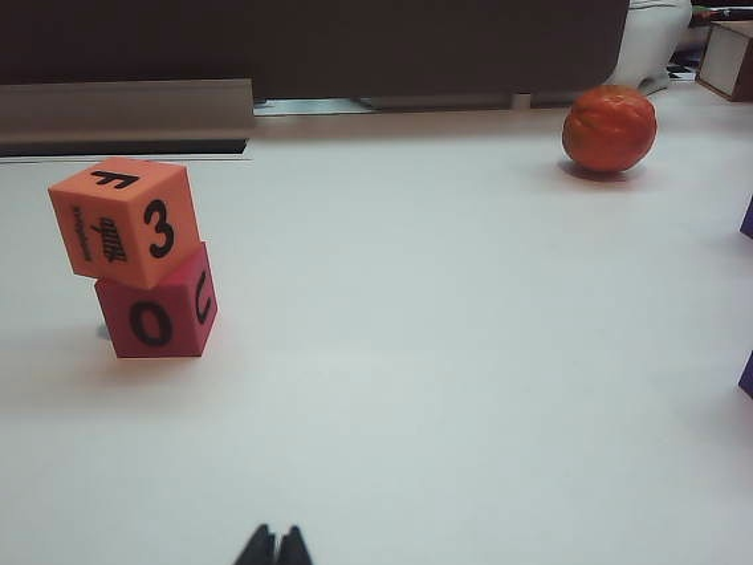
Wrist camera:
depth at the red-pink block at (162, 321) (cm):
34
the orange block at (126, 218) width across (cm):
7
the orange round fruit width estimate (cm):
7
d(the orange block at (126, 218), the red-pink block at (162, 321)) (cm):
7
